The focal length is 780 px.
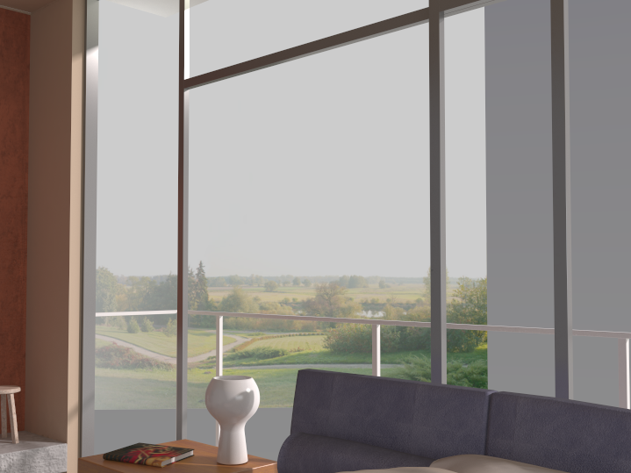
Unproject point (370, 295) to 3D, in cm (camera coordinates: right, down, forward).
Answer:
(157, 168, 2230)

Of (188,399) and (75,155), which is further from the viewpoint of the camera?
(188,399)

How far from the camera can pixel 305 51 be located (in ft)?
12.1

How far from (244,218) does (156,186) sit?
8.58 feet

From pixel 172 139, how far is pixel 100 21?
390 cm

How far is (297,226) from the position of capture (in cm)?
2213

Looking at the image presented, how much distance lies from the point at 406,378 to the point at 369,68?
8.96 metres

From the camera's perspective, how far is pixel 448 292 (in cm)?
2259

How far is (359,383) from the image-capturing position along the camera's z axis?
2.81 metres

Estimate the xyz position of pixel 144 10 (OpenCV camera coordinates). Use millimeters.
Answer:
(-1182, -1564, 5343)

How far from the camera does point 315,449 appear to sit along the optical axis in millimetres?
2654

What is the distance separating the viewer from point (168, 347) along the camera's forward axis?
70.4 ft

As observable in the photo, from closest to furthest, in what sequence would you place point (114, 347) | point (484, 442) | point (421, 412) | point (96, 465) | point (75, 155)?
point (484, 442) < point (421, 412) < point (96, 465) < point (75, 155) < point (114, 347)

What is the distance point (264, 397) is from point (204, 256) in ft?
14.1

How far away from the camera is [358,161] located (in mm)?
22457

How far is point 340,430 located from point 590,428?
3.01 ft

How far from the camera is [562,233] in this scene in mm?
2795

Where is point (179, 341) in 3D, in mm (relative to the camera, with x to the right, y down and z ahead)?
(-755, 584, 4278)

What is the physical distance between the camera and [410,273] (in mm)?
22485

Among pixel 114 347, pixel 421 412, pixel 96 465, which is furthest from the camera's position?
pixel 114 347

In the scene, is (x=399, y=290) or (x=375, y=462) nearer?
(x=375, y=462)

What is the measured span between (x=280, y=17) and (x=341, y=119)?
3.41 m

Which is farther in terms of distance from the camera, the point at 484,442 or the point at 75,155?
the point at 75,155
